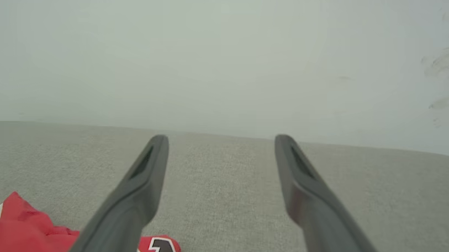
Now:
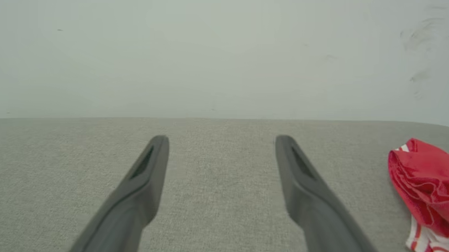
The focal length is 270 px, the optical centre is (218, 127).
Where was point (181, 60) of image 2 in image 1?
[195, 73]
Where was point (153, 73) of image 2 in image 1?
[167, 85]
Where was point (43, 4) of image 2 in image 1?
[63, 11]
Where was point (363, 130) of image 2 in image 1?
[379, 159]
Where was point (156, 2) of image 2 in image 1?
[174, 15]
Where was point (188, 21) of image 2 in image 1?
[205, 36]
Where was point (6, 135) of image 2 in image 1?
[18, 140]
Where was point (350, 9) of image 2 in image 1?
[370, 32]
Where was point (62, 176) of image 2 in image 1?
[70, 190]
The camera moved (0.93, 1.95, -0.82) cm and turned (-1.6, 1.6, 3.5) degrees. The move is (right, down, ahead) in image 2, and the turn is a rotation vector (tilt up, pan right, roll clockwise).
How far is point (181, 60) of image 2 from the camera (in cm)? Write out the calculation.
In image 1: (195, 73)
Lens distortion: small
Without the rotation = (195, 73) rotated by (1.6, -1.6, -3.5) degrees = (184, 67)
Disparity in y = 67 − 60 = 7 px, too small to triangulate
Estimated depth ≈ 66.1 cm
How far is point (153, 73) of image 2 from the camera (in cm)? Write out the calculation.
In image 1: (167, 85)
Lens distortion: small
Without the rotation = (167, 85) rotated by (1.6, -1.6, -3.5) degrees = (156, 80)
Disparity in y = 80 − 73 = 7 px, too small to triangulate
Estimated depth ≈ 68.6 cm
